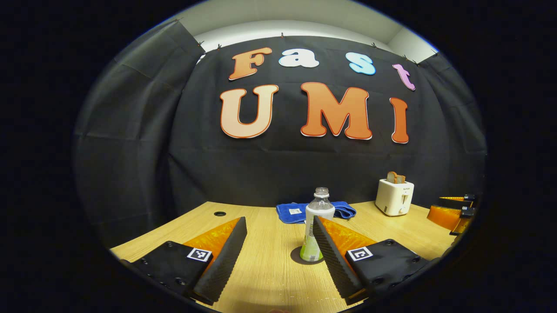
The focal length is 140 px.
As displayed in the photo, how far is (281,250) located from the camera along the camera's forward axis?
0.295 meters

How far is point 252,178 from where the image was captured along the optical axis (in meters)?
0.620

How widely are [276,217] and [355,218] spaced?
336 mm

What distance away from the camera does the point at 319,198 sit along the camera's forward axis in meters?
0.251

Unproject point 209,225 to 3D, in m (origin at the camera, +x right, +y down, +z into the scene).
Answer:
(-0.244, 0.271, 0.402)

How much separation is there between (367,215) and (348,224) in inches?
5.37

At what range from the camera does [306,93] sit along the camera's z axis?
580 millimetres

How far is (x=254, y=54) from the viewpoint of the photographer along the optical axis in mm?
643

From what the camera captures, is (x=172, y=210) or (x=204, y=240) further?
(x=172, y=210)

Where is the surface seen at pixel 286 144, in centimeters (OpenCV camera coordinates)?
(3.6, -6.9, 59.3)

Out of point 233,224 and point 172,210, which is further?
point 172,210

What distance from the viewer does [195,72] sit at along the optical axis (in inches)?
26.05

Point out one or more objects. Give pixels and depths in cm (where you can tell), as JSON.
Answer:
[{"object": "water bottle", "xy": [311, 246]}, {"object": "dark coaster", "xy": [297, 258], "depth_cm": 25.2}]

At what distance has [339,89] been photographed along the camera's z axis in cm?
56.0

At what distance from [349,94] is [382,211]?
661 mm

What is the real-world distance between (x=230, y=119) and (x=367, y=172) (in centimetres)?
72.6

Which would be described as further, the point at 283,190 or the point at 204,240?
the point at 283,190

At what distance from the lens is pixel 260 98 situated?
606 mm
